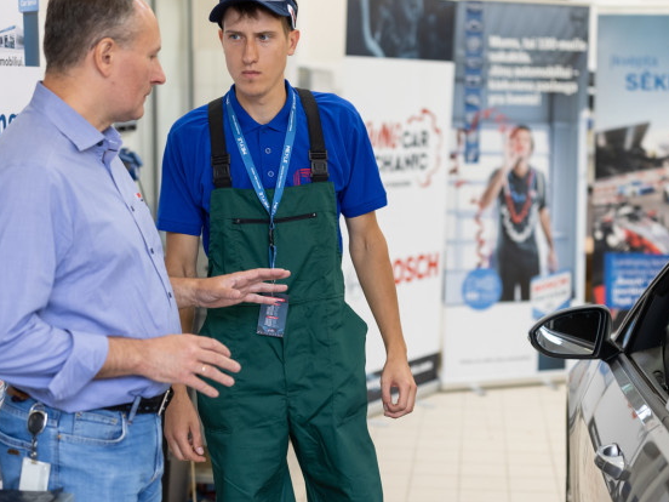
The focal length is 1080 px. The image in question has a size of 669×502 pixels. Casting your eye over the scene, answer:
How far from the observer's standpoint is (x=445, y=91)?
5825 mm

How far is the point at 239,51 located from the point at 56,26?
0.58 meters

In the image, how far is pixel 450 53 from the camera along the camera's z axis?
5860 mm

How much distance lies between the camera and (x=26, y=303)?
174 cm

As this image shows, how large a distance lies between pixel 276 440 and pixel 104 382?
0.62 m

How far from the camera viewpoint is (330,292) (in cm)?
245

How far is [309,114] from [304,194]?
0.20 meters

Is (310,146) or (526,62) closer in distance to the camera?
(310,146)

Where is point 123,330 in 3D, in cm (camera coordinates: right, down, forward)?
(-37, 14, 191)

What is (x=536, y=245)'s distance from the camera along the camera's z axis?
6.21 m

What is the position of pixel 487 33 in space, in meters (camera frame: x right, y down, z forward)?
(0.86, -1.22, 6.04)

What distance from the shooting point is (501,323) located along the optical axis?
6169 mm

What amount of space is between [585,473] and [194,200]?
1087mm

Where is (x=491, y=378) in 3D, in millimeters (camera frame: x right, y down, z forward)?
(907, 739, 6216)

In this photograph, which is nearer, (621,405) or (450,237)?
(621,405)

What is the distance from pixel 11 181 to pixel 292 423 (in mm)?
939

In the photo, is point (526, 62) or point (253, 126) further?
point (526, 62)

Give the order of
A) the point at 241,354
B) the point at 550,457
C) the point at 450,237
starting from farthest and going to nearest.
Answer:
the point at 450,237 > the point at 550,457 > the point at 241,354

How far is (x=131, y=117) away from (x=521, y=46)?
4383mm

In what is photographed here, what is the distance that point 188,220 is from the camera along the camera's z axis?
257cm

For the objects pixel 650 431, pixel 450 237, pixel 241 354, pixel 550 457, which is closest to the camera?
pixel 650 431

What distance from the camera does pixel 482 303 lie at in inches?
241

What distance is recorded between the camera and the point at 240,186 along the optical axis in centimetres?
245
